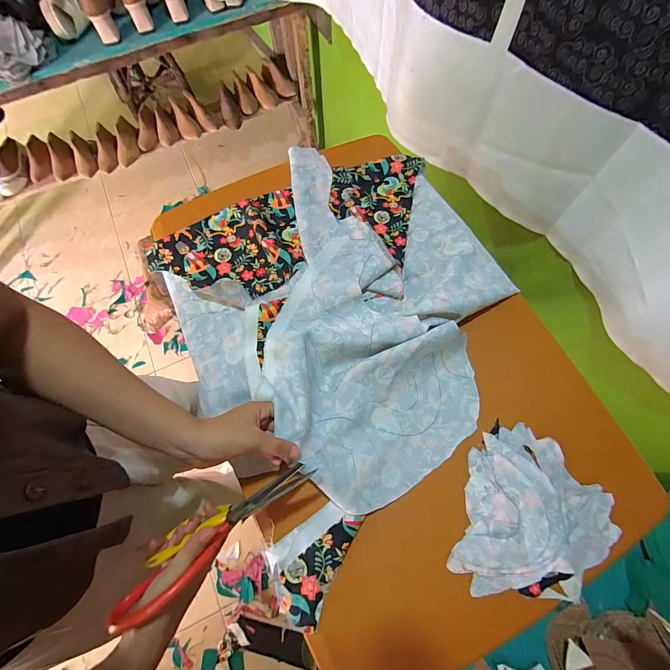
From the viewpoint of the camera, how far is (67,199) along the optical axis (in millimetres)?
1447

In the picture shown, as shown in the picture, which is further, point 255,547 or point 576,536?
point 255,547

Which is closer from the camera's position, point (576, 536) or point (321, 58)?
point (576, 536)

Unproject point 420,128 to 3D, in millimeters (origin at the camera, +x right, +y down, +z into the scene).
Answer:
(177, -430, 669)

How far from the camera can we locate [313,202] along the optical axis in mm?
545

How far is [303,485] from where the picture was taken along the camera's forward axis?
1.360 ft

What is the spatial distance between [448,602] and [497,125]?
0.716 m

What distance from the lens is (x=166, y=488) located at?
17.80 inches

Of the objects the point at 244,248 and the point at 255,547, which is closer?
the point at 244,248

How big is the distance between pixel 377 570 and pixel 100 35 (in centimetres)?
140.8

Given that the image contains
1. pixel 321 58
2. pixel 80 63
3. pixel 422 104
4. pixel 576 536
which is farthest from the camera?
pixel 321 58

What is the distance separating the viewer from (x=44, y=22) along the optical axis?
0.856 metres

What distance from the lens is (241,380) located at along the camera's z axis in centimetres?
44.4

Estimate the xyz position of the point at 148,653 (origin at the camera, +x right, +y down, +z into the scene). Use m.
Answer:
(-0.154, 0.263, 0.266)

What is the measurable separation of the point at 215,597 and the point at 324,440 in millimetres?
901

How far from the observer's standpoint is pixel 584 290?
615mm

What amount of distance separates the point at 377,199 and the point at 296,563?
554mm

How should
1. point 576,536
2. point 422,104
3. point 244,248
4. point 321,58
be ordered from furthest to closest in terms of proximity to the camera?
point 321,58 > point 422,104 > point 244,248 > point 576,536

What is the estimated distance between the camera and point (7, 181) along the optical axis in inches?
45.40

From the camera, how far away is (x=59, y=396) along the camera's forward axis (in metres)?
0.295

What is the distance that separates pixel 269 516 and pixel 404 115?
0.775 metres

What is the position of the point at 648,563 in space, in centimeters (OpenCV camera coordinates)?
(42.8, 31.2, 43.8)

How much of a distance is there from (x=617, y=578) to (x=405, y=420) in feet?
1.209
